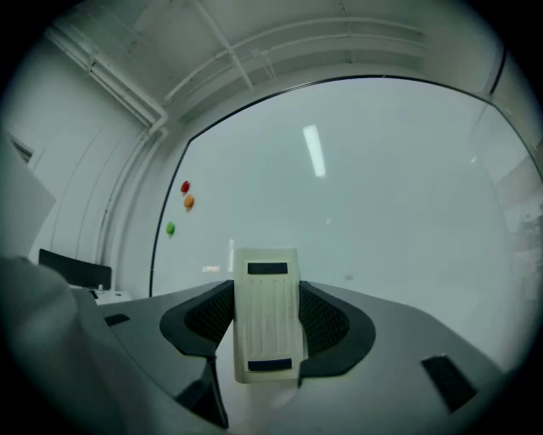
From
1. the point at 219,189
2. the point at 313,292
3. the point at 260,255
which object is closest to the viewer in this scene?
the point at 313,292

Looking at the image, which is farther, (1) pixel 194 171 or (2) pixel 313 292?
(1) pixel 194 171

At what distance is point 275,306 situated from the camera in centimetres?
8.5

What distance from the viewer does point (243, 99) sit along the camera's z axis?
3.790 feet

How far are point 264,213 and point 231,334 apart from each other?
6.26 inches

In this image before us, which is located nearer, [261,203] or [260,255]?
[260,255]

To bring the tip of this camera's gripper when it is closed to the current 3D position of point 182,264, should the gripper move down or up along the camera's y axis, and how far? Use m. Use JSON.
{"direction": "down", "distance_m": 0.032}

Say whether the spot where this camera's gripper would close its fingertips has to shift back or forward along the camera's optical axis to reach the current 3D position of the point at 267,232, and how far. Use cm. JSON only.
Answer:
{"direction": "forward", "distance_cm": 4.3}

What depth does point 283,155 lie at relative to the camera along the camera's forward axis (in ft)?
0.579

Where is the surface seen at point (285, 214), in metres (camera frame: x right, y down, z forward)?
(0.017, -0.004, 0.147)

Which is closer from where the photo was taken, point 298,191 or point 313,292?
point 313,292

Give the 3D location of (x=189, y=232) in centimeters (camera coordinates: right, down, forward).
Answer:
(-15.2, 2.7, 21.5)

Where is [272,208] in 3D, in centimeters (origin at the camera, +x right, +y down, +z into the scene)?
(0.2, -1.2, 15.6)

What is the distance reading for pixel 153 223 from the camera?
1035 millimetres

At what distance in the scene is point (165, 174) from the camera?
1.262 m

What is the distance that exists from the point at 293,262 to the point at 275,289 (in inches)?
1.00

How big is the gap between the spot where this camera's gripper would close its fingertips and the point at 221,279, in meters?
0.084

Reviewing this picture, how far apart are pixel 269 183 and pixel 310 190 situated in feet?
0.191

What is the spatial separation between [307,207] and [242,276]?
0.096 m

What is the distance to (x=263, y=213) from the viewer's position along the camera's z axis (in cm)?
16.0

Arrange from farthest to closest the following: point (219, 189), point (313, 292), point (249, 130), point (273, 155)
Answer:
point (249, 130) → point (219, 189) → point (273, 155) → point (313, 292)

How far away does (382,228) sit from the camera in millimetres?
100

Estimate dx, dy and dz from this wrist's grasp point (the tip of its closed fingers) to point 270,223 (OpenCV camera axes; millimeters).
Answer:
(6, -46, 45)

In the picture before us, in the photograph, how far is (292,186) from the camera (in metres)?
0.155

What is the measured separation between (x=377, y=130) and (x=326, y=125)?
0.076 meters

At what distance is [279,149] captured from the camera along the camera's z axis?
0.183 metres

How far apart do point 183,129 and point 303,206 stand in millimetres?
2593
